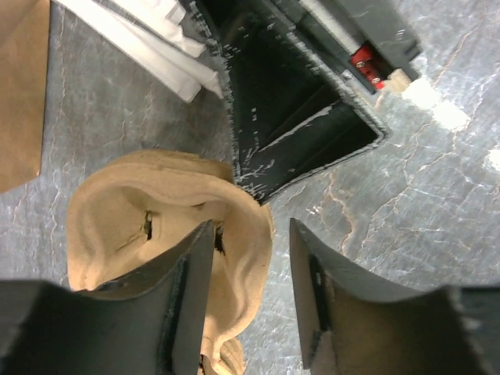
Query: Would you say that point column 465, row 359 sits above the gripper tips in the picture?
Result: No.
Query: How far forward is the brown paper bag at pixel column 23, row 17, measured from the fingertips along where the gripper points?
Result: 4.0 inches.
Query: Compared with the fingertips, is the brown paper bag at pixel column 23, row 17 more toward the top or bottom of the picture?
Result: The brown paper bag at pixel column 23, row 17 is closer to the top edge than the fingertips.
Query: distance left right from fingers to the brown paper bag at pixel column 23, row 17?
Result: Just about 5.0 inches left.
